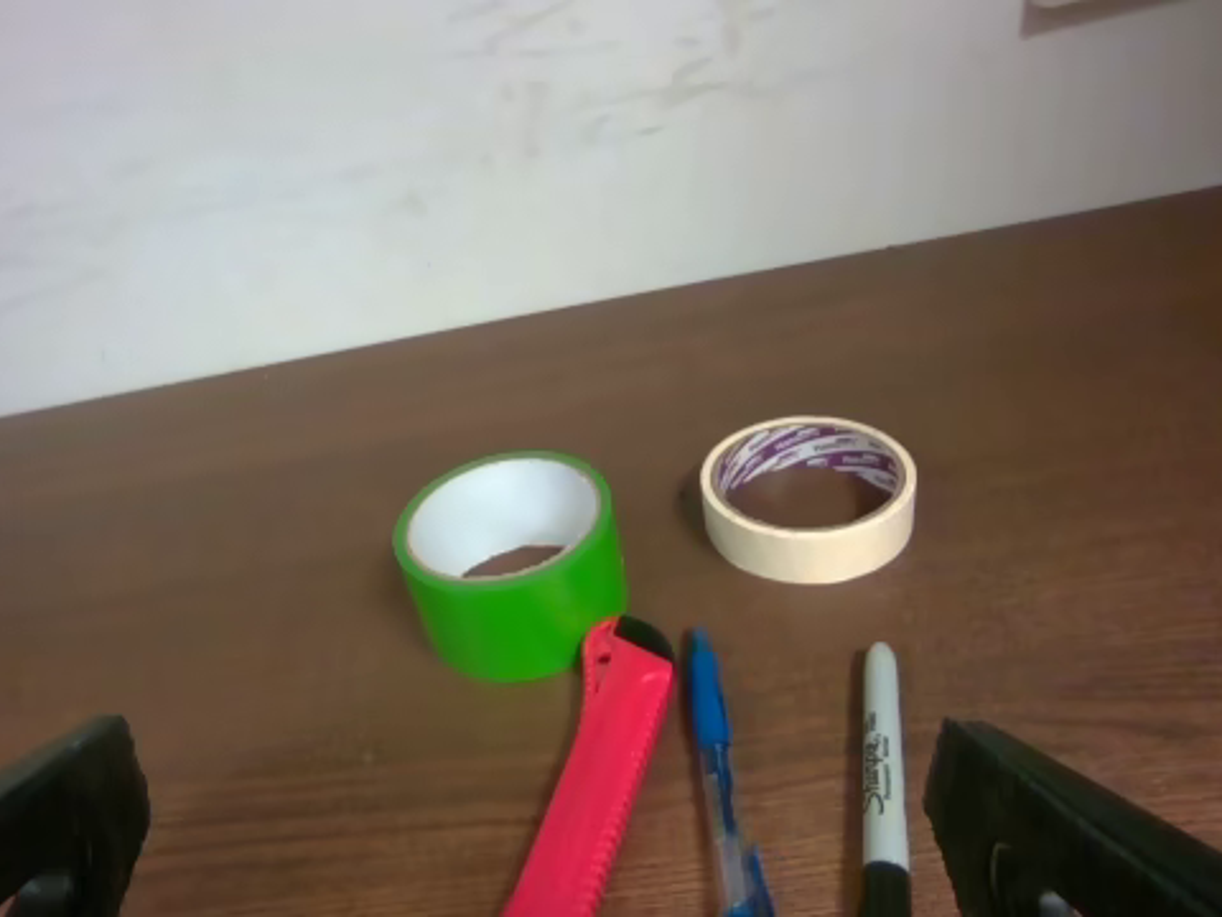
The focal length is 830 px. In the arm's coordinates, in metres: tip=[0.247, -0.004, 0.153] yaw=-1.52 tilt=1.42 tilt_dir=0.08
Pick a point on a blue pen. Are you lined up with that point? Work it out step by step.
Blue pen: at (734, 864)
Where the gripper would land, going straight down: below the picture
Error right in the picture ≈ 0.027 m
Error up in the picture ≈ 0.080 m
Picture right, in the arm's axes = (cos(yaw), sin(yaw)) = (cos(-1.52), sin(-1.52)) = (0.051, -0.999)
Picture up, in the arm's axes = (-sin(yaw), cos(yaw)) = (0.999, 0.051)
Move = error right · picture right + error up · picture up = 0.027 · (0.051, -0.999) + 0.080 · (0.999, 0.051) = (0.081, -0.023) m
Target = tip + move = (0.247, -0.004) + (0.081, -0.023) = (0.328, -0.027) m
Length of the move = √(0.081² + (-0.023)²) = 0.084 m
Lined up (within 0.02 m)? 0.084 ≥ 0.02, so no
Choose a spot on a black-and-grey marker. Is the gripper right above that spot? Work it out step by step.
Black-and-grey marker: at (887, 877)
Where the gripper would land, going straight down: below the picture
Error right in the picture ≈ 0.067 m
Error up in the picture ≈ 0.067 m
Picture right, in the arm's axes = (cos(yaw), sin(yaw)) = (cos(-1.52), sin(-1.52)) = (0.051, -0.999)
Picture up, in the arm's axes = (-sin(yaw), cos(yaw)) = (0.999, 0.051)
Move = error right · picture right + error up · picture up = 0.067 · (0.051, -0.999) + 0.067 · (0.999, 0.051) = (0.070, -0.064) m
Target = tip + move = (0.247, -0.004) + (0.070, -0.064) = (0.317, -0.068) m
Length of the move = √(0.070² + (-0.064)²) = 0.095 m
Lined up (within 0.02 m)? 0.095 ≥ 0.02, so no
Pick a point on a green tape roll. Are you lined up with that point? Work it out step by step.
Green tape roll: at (512, 500)
Where the gripper would land, going straight down: below the picture
Error right in the picture ≈ -0.042 m
Error up in the picture ≈ 0.246 m
Picture right, in the arm's axes = (cos(yaw), sin(yaw)) = (cos(-1.52), sin(-1.52)) = (0.051, -0.999)
Picture up, in the arm's axes = (-sin(yaw), cos(yaw)) = (0.999, 0.051)
Move = error right · picture right + error up · picture up = -0.042 · (0.051, -0.999) + 0.246 · (0.999, 0.051) = (0.244, 0.055) m
Target = tip + move = (0.247, -0.004) + (0.244, 0.055) = (0.491, 0.051) m
Length of the move = √(0.244² + 0.055²) = 0.250 m
Lined up (within 0.02 m)? 0.250 ≥ 0.02, so no
